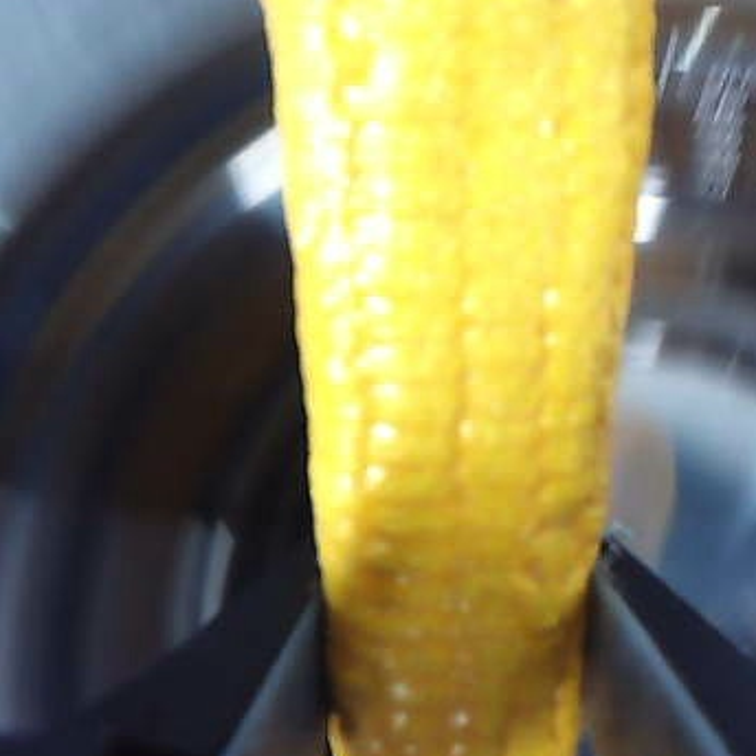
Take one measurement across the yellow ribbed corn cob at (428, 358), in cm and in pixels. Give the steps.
Actual size ≈ 3.2 cm
Endpoints: (299, 358), (618, 358)
Size in the image = 618 − 299 = 319 px
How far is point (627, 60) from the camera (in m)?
0.090
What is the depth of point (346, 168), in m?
0.089
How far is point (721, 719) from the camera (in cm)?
7.6
